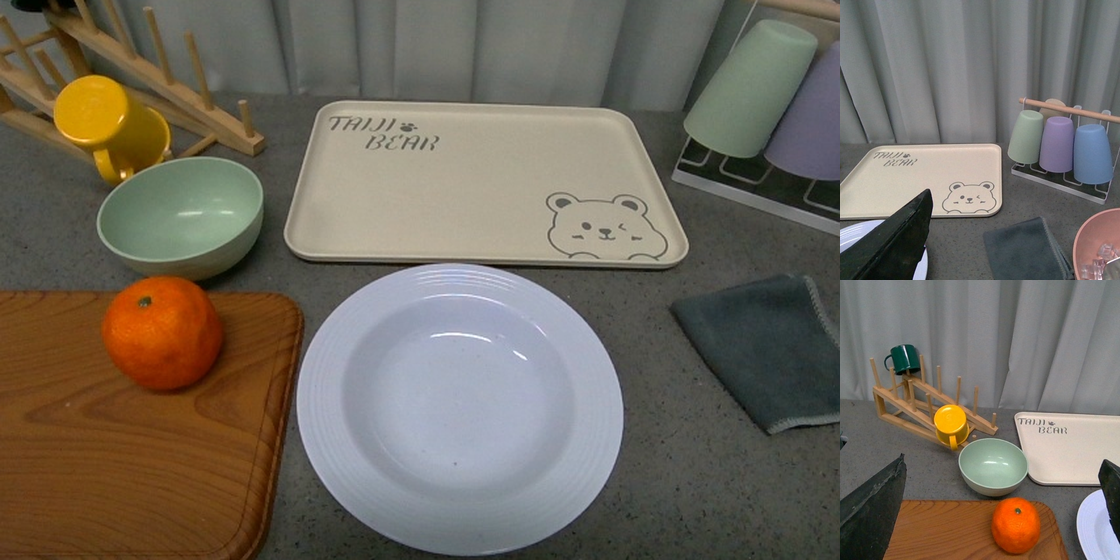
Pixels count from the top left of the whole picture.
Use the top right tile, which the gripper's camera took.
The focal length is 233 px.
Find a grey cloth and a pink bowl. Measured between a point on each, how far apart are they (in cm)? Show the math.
Grey cloth: at (1025, 251), depth ~ 39.5 cm
Pink bowl: at (1103, 245), depth ~ 36.7 cm
Difference in the image plane ~ 12.4 cm
Depth difference = 39.5 - 36.7 = 2.8 cm
Straight-line distance = sqrt(difference in the image plane**2 + depth difference**2) = sqrt(12.4**2 + 2.8**2) = 12.7 cm
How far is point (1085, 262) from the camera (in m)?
0.35
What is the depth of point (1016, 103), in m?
0.68
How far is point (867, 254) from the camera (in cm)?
6.4
